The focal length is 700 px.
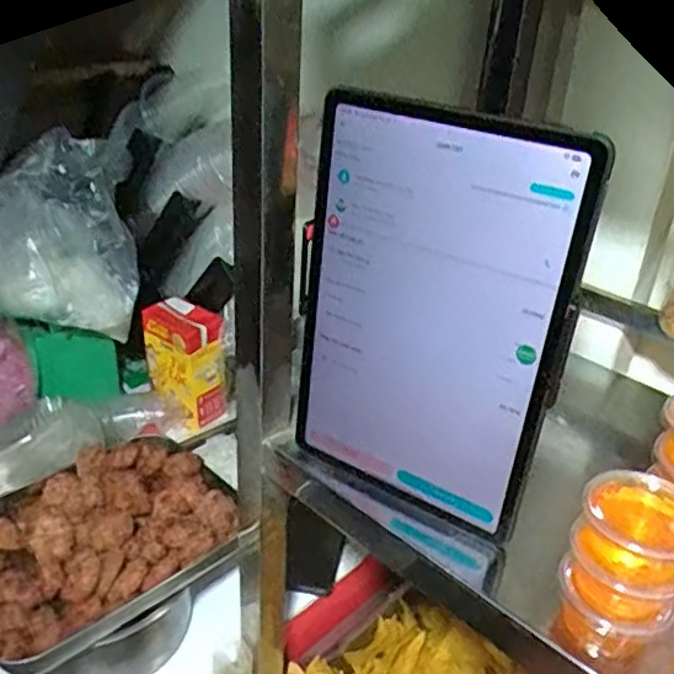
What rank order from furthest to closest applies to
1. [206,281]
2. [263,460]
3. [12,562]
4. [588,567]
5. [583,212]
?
[206,281], [12,562], [263,460], [588,567], [583,212]

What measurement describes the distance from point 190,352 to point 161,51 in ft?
1.271

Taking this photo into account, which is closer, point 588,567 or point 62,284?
point 588,567

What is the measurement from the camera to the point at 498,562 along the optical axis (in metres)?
0.451

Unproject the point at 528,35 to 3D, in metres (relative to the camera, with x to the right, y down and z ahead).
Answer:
(0.156, -0.246, 0.573)

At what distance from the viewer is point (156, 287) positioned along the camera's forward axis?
3.318 feet

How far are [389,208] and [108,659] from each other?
0.512 m

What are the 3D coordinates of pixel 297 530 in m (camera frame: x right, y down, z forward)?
(-0.042, 0.204, 0.740)

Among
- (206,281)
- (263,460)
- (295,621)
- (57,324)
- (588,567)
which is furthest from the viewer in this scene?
(206,281)

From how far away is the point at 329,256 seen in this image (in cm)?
43.2

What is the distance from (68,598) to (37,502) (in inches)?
5.99

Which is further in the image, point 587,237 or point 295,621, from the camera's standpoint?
point 295,621

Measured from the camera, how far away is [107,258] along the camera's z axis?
0.895m

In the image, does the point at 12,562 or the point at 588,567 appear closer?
the point at 588,567

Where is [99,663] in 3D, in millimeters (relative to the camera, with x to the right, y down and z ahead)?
(-221, 304, 654)

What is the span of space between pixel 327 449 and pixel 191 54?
1.761 ft

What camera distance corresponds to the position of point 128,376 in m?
1.143

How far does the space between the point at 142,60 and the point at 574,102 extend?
1.663 feet

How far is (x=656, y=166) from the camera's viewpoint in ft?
1.823

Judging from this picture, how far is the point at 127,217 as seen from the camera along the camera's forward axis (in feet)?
3.131

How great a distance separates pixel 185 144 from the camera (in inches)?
35.80

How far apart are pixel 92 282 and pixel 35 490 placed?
29.8cm

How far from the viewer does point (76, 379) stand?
100.8 cm
